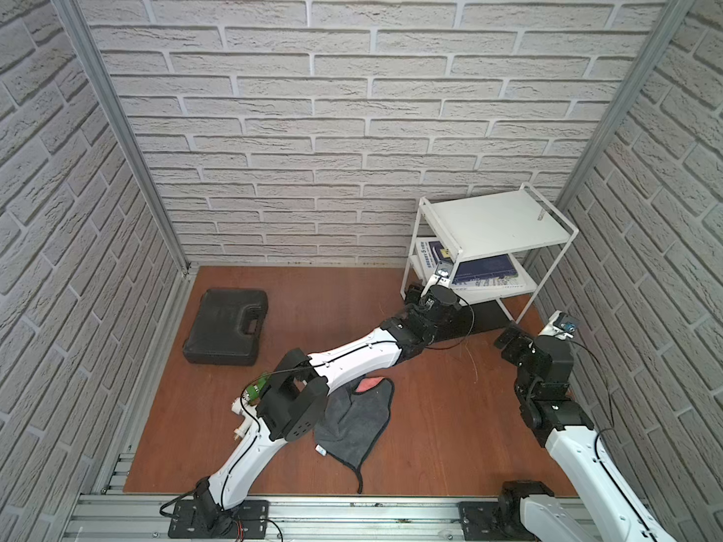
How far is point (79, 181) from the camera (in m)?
0.757
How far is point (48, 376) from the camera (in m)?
0.682
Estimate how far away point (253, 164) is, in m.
0.976
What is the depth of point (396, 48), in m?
0.769
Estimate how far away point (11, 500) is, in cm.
61.3
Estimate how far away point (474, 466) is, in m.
0.830
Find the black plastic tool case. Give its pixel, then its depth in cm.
(209, 328), 100.2 cm
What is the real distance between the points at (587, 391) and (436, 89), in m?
0.868
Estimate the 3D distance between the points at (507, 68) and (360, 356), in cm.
72.5
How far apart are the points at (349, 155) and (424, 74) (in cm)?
25.4
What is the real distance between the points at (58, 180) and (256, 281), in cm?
59.0
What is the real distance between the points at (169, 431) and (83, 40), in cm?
87.8
